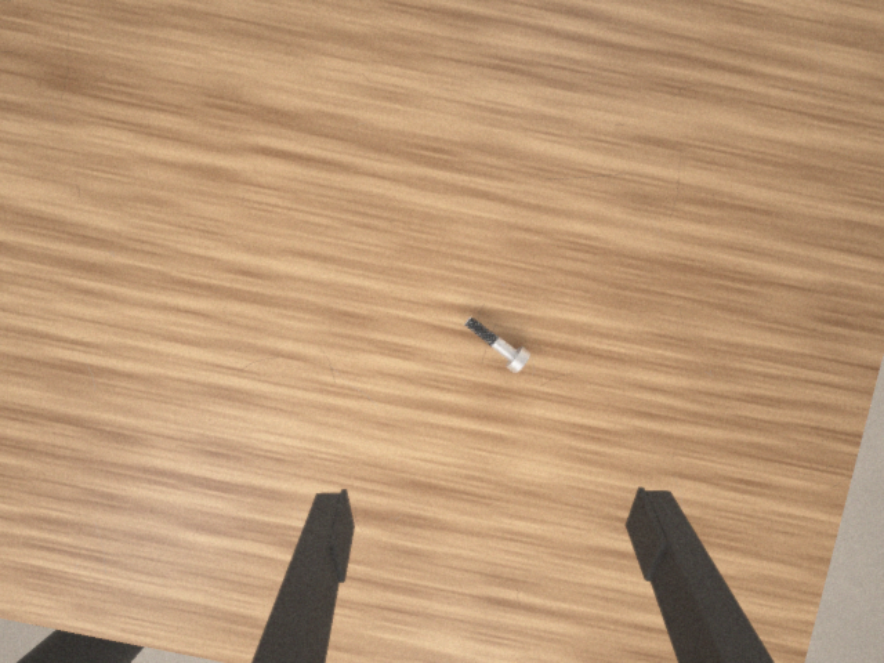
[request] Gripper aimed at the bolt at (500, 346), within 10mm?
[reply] no
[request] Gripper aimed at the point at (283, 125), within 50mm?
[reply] no
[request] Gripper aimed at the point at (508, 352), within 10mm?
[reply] no
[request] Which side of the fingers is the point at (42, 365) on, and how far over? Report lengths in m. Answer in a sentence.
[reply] Compared with the fingertips, the point at (42, 365) sits off to the side by 0.193m left.
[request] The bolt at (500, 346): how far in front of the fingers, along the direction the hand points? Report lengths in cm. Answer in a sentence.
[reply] The fingertips would come level with the bolt at (500, 346) after a forward move of 9.0cm.
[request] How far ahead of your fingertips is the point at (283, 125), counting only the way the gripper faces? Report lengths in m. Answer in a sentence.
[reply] Moving straight along its axis, the tool tip reaches the level of the point at (283, 125) after 0.147m.
